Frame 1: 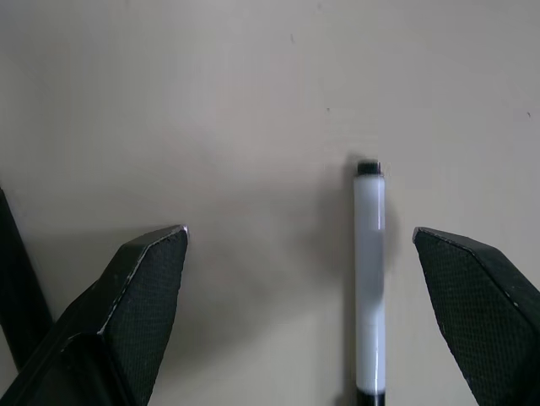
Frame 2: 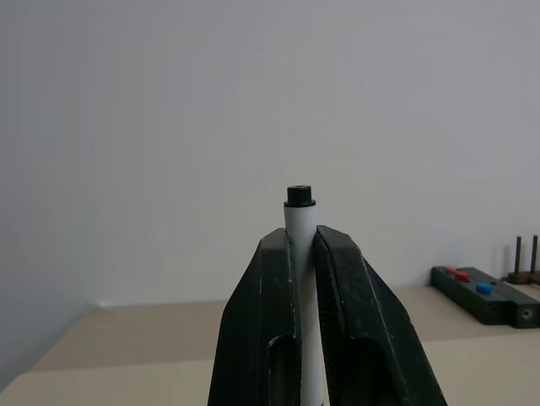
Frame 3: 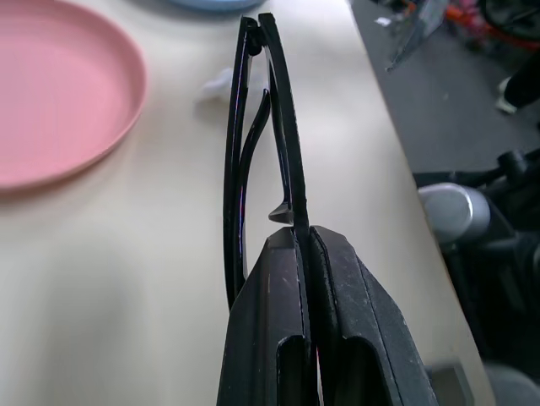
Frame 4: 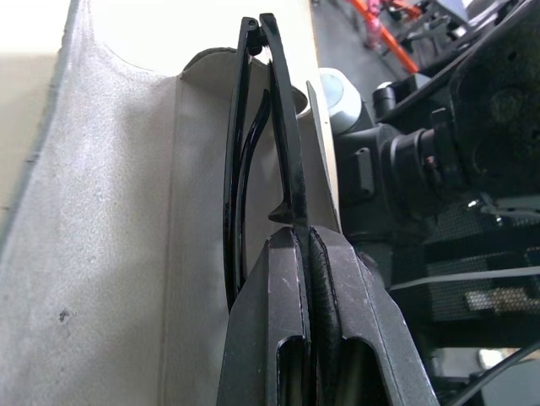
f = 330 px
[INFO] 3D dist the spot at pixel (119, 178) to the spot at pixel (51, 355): 2 inches.
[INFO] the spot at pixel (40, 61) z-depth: 4 inches.
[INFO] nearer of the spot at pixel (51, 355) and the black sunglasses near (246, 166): The spot at pixel (51, 355).
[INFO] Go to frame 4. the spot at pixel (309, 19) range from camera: 8 inches.
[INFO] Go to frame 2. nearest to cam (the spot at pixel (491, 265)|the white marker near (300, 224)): The white marker near (300, 224).
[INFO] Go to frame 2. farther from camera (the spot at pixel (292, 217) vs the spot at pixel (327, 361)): The spot at pixel (292, 217).
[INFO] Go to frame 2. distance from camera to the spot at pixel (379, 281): 3 inches.
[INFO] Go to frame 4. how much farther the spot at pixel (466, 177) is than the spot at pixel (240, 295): 7 inches.
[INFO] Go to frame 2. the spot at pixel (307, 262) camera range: 4 inches.
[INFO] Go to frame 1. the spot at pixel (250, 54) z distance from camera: 4 inches.
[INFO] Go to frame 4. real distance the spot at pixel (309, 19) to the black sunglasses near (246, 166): 6 inches.
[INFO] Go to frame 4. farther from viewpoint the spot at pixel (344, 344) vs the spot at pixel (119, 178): The spot at pixel (119, 178).
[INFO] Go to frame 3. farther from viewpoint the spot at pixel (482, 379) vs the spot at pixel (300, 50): The spot at pixel (300, 50).
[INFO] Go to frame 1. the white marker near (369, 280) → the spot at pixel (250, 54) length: 3 inches.
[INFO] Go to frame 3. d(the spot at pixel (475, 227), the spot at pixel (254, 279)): 17 inches.
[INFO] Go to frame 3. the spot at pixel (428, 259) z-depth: 11 inches.
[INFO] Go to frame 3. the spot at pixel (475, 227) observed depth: 17 inches.
